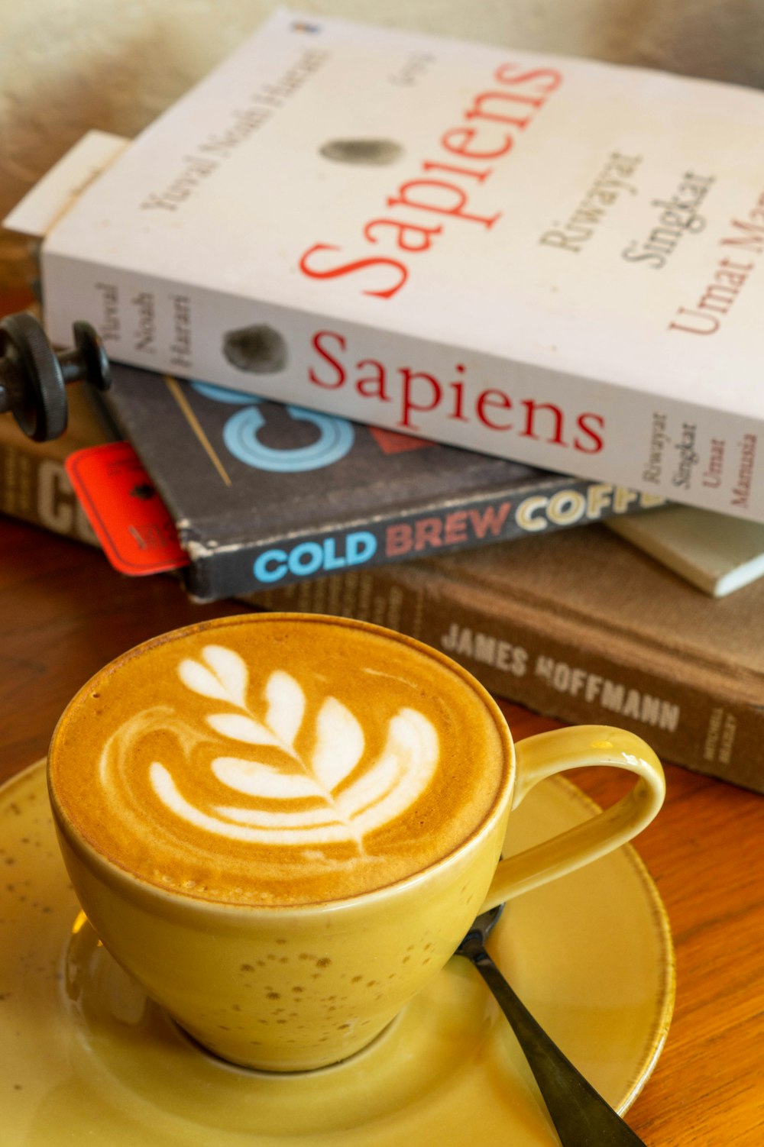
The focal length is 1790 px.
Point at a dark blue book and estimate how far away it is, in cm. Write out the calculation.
Location: (324, 489)
Edge pixels: (121, 434), (654, 502)
Span in pixels = √((654 − 121)² + (502 − 434)²) = 537 px
Physical span ≈ 14.4 cm
Distance from the camera = focal length × physical span / span in pixels = 1790 × 14.4 / 537 = 48.0 cm
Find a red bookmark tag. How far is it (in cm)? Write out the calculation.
Location: (125, 509)
Edge pixels: (87, 447), (162, 570)
Span in pixels = √((162 − 87)² + (570 − 447)²) = 144 px
Physical span ≈ 3.9 cm
Distance from the camera = focal length × physical span / span in pixels = 1790 × 3.9 / 144 = 48.5 cm
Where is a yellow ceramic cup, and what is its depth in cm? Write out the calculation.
Location: (348, 938)
Edge pixels: (146, 989), (660, 796)
Span in pixels = √((660 − 146)² + (989 − 796)²) = 549 px
Physical span ≈ 10.7 cm
Distance from the camera = focal length × physical span / span in pixels = 1790 × 10.7 / 549 = 34.9 cm
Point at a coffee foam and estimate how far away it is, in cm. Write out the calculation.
Location: (278, 760)
Edge pixels: (50, 767), (505, 753)
Span in pixels = √((505 − 50)² + (767 − 753)²) = 455 px
Physical span ≈ 9.2 cm
Distance from the camera = focal length × physical span / span in pixels = 1790 × 9.2 / 455 = 36.2 cm
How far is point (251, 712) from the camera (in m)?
0.373
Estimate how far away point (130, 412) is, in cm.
50.4
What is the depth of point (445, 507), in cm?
47.3
